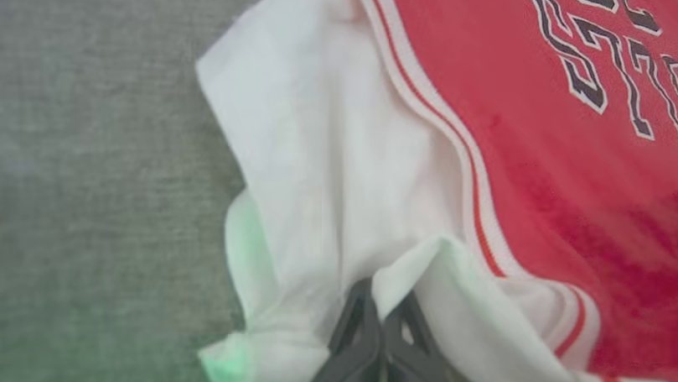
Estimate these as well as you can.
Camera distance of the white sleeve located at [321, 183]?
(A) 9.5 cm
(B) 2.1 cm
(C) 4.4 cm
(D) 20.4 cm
A

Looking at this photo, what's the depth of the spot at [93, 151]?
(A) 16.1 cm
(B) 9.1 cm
B

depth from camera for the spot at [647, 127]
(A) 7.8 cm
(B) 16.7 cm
B

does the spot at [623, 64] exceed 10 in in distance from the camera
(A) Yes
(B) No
B

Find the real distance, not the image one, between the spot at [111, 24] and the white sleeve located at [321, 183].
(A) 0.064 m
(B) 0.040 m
A

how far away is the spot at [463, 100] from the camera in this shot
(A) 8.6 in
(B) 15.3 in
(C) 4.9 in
C

